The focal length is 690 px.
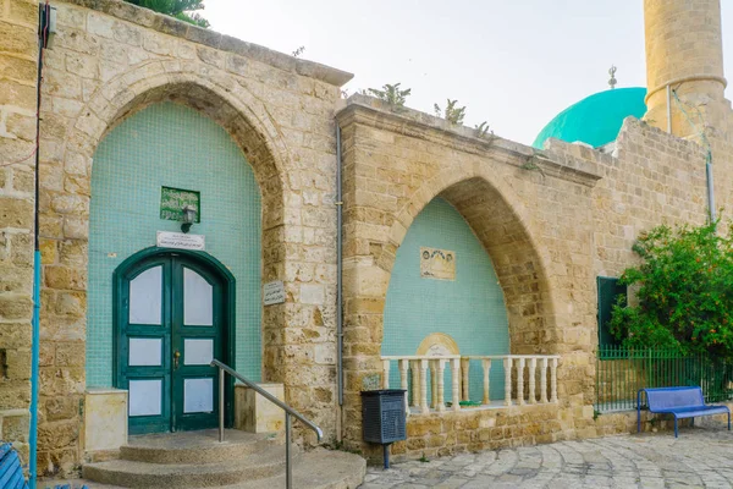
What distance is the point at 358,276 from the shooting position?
7.17m

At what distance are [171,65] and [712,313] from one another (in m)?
8.93

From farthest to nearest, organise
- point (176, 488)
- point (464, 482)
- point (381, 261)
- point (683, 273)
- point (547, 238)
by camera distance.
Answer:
point (683, 273) > point (547, 238) > point (381, 261) > point (464, 482) > point (176, 488)

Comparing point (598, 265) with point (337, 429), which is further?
point (598, 265)

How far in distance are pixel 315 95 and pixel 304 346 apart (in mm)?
2667

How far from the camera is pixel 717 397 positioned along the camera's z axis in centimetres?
1134

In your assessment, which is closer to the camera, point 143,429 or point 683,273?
point 143,429

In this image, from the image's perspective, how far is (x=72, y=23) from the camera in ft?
19.5

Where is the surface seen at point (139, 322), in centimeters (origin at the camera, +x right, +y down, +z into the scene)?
(-215, 73, 657)

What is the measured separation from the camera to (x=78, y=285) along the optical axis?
18.7ft

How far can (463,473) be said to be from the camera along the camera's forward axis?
6.52 metres

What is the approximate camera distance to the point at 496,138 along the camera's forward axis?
8.61 m

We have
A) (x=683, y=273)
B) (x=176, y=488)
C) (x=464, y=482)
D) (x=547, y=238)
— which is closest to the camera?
(x=176, y=488)

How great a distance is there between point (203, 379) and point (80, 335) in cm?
160

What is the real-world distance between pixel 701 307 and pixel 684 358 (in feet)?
2.99

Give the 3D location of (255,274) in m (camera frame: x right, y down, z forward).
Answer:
(-1.17, 0.32, 7.30)

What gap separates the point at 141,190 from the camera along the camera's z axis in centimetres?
660

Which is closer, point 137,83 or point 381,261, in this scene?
point 137,83

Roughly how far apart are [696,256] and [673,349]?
1540mm

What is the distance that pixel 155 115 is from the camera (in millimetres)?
6785

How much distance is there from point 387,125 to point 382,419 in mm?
3117

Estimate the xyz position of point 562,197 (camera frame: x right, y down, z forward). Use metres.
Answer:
(2.71, -0.65, 9.57)

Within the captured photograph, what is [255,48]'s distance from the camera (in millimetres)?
7008
